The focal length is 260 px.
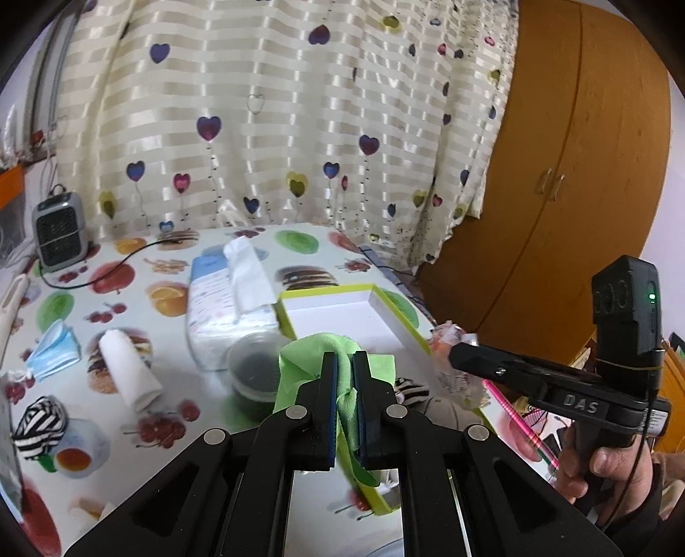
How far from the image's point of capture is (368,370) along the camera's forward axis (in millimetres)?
102

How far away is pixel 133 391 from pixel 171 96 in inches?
22.14

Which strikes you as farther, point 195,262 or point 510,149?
point 510,149

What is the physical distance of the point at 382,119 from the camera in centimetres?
65.5

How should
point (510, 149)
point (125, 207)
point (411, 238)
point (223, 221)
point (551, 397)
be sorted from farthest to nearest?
point (411, 238)
point (510, 149)
point (223, 221)
point (125, 207)
point (551, 397)

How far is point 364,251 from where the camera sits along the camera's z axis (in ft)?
2.868

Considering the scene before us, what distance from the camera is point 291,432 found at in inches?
2.75

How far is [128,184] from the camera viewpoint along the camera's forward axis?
0.396 m

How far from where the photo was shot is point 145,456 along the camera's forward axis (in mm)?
149

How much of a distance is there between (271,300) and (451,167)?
853mm

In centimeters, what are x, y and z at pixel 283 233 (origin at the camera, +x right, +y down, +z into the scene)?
(-12.3, -12.3, 54.1)

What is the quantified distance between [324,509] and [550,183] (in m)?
1.013

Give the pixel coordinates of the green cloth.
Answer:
(317, 351)

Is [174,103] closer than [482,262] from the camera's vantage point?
Yes

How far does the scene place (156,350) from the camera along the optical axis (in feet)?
0.793

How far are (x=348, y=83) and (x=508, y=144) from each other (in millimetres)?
641

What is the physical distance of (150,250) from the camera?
15.24 inches

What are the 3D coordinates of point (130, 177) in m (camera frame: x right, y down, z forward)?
(-0.452, -0.244, 0.390)
